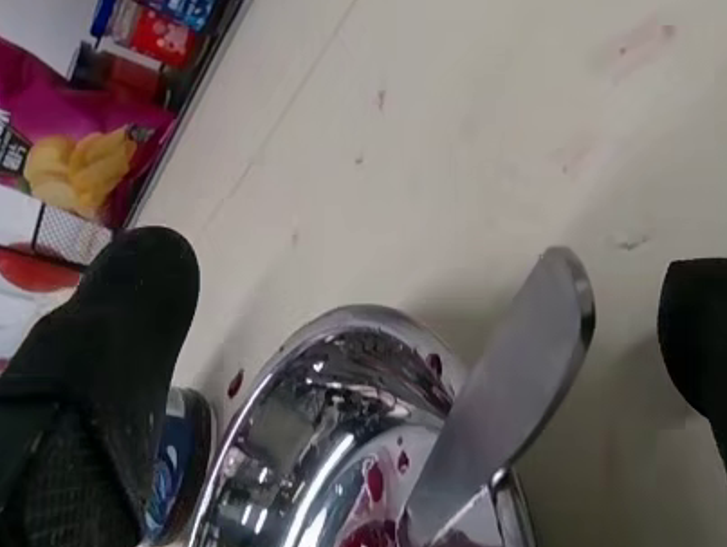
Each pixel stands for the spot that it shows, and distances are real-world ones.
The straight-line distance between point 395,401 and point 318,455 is 3.9 cm.
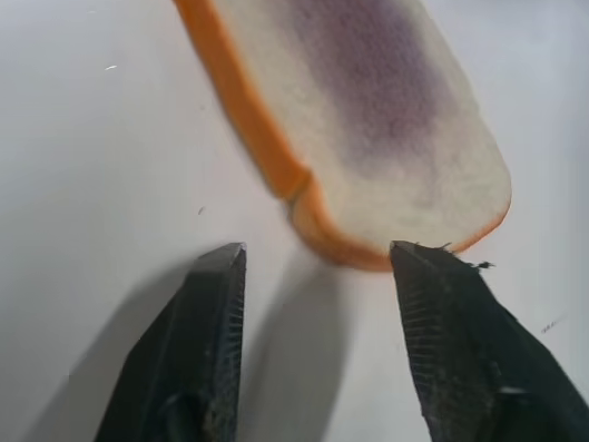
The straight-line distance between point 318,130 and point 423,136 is 4.1 cm.
